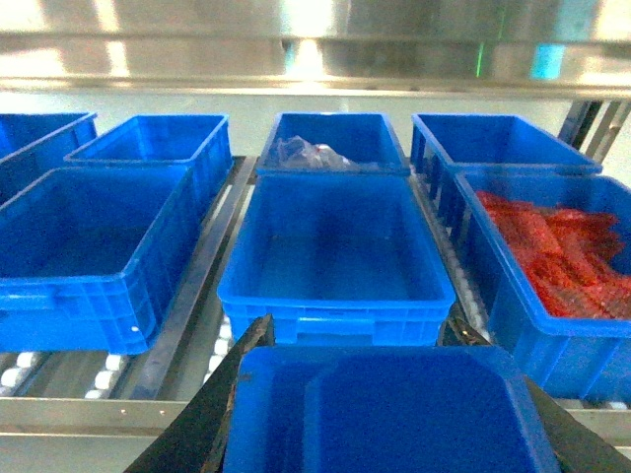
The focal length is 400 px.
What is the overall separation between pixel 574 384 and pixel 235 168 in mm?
1043

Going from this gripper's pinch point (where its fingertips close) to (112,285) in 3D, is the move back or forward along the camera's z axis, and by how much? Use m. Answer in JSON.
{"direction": "forward", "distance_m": 0.458}

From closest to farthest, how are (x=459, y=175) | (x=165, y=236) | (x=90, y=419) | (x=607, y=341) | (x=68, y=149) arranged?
(x=607, y=341)
(x=90, y=419)
(x=165, y=236)
(x=459, y=175)
(x=68, y=149)

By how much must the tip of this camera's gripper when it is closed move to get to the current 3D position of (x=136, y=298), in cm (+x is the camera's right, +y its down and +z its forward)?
(-29.4, 5.5, 49.9)

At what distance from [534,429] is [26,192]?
3.109ft

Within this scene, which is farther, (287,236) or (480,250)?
(287,236)

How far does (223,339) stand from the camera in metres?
0.68

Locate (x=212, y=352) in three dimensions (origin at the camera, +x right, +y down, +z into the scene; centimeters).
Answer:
(-18.7, 17.6, 66.1)

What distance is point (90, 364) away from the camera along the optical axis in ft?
2.08

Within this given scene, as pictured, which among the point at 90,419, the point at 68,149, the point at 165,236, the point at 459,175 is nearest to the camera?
the point at 90,419

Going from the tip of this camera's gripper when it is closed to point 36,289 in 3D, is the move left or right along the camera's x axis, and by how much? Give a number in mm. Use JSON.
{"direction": "left", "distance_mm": 410}

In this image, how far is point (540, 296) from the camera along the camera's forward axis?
2.033 ft

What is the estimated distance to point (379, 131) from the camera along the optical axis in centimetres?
125.4

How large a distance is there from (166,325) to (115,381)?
111mm

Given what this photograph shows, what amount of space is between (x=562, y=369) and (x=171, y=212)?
0.69 metres

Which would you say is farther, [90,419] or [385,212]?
[385,212]

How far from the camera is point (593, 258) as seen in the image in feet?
2.56

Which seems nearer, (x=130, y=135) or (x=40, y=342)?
(x=40, y=342)

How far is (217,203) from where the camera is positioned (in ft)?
3.53

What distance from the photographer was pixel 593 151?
3.613ft

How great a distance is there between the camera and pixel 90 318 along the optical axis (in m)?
0.58

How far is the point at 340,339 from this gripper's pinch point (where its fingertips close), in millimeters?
465

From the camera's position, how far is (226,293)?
1.733 feet

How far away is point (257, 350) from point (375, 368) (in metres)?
0.02

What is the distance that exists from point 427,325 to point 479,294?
29.1cm

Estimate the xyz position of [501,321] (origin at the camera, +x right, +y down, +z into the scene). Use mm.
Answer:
(280, 120, 632)

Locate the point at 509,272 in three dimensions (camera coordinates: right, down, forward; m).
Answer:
(0.269, 0.038, 0.581)
